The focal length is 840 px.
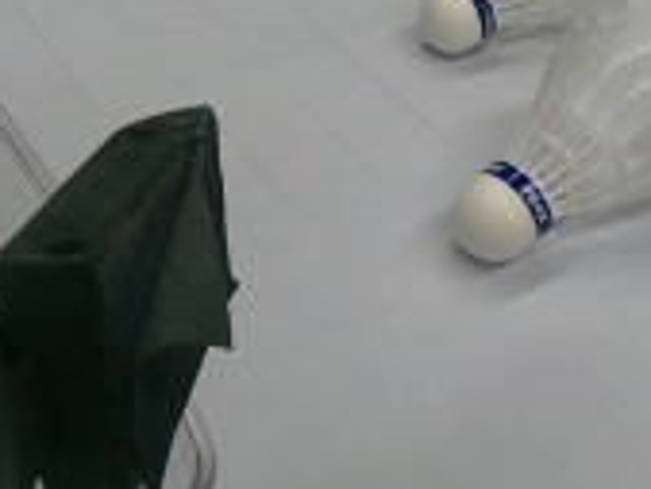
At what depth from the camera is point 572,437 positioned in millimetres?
199

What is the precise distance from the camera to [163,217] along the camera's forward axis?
3.59 inches

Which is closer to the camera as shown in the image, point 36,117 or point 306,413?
point 306,413

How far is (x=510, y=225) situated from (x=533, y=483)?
0.070 meters

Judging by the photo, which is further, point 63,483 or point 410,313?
point 410,313

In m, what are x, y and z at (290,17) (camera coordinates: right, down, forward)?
(-0.012, -0.087, 0.322)

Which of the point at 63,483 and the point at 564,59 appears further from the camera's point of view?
the point at 564,59

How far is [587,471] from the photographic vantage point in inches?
7.57

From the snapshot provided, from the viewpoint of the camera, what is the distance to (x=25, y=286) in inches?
2.94

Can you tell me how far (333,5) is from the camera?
0.329 metres

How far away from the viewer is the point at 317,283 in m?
0.229

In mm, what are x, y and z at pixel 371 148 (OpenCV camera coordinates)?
(16, -31, 270)

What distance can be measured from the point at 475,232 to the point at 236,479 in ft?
0.299

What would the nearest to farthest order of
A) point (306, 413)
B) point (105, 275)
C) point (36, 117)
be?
point (105, 275) < point (306, 413) < point (36, 117)

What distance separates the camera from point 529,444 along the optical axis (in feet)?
0.645

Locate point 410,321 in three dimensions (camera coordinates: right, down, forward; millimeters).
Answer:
(23, 20, 221)

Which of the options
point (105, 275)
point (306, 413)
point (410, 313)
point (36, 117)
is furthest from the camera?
point (36, 117)

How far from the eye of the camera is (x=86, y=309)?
0.075 metres

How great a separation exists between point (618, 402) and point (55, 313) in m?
0.166

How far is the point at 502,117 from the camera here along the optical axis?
0.286 meters

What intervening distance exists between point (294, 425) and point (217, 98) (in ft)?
0.422

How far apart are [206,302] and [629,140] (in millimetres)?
162
